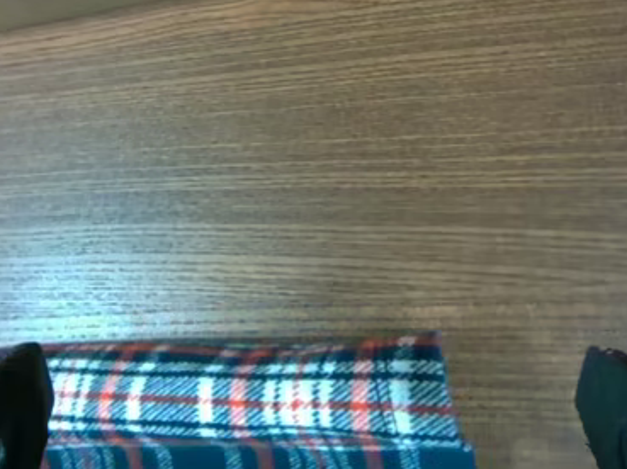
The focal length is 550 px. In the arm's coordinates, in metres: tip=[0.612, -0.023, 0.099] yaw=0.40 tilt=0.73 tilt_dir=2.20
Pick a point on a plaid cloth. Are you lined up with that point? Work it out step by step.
Plaid cloth: at (240, 412)
Going straight down, the gripper lands at: (375, 356)
Gap right in the picture ≈ -0.043 m
Gap up in the picture ≈ -0.018 m
Picture right, in the arm's axes = (cos(yaw), sin(yaw)) = (cos(0.40), sin(0.40)) = (0.921, 0.389)
Picture up, in the arm's axes = (-sin(yaw), cos(yaw)) = (-0.389, 0.921)
Move = gap right × picture right + gap up × picture up = -0.043 × (0.921, 0.389) + (-0.018) × (-0.389, 0.921) = (-0.033, -0.033) m
New position = tip + move = (0.612, -0.023) + (-0.033, -0.033) = (0.579, -0.056) m
Distance to move = √((-0.033)² + (-0.033)²) = 0.047 m
Lined up (within 0.02 m)? 0.047 ≥ 0.02, so no
